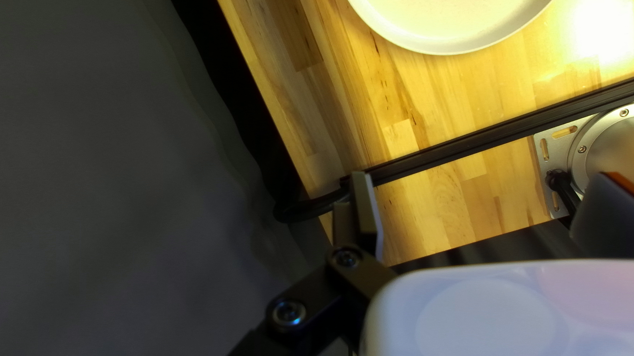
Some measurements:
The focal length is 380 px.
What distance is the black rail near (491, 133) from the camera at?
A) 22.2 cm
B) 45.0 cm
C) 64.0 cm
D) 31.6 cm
B
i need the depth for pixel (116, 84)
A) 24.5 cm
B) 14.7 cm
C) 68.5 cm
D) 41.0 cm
D
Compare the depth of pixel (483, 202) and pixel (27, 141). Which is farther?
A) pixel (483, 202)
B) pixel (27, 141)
A
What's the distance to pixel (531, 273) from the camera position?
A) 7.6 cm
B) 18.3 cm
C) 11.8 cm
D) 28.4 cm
A
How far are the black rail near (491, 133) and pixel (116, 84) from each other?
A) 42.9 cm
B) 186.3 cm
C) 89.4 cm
A
